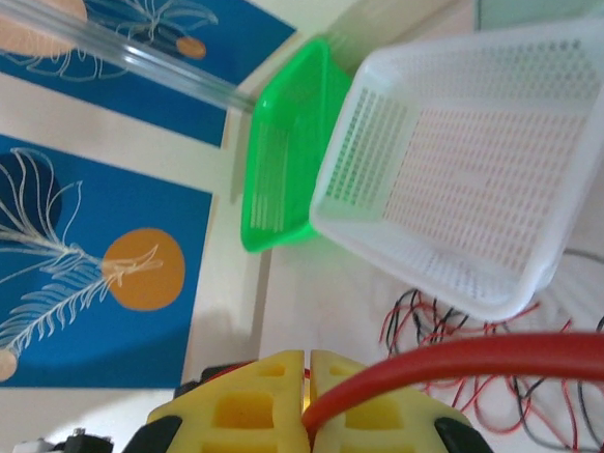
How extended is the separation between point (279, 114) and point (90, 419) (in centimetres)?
69.3

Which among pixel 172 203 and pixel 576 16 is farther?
pixel 172 203

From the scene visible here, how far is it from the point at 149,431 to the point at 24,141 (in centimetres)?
82.5

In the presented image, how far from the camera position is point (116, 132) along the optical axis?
80.3 centimetres

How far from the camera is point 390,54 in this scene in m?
0.533

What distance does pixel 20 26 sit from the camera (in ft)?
2.397

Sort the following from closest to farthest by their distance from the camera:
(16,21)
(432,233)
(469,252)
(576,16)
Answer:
(576,16)
(469,252)
(432,233)
(16,21)

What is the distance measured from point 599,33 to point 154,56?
30.36 inches

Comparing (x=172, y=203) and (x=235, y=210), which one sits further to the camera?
(x=235, y=210)

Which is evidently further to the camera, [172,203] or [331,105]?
[172,203]

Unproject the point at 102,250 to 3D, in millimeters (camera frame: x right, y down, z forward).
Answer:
(-375, 45, 760)

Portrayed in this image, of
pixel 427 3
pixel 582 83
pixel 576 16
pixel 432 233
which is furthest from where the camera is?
pixel 427 3

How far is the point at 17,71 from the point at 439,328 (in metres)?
0.818

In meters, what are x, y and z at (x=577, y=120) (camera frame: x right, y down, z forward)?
(0.280, -0.108, 0.409)

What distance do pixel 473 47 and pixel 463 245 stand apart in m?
0.221

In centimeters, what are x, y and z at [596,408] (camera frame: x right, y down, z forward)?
(25.5, 15.8, 35.0)

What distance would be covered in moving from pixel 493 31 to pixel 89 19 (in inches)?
28.33

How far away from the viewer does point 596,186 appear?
0.388 meters

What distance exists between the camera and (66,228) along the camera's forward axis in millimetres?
733

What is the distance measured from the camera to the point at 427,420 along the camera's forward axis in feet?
0.208

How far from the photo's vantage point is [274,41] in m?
0.773

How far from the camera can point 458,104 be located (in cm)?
53.6

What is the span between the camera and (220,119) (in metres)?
0.939
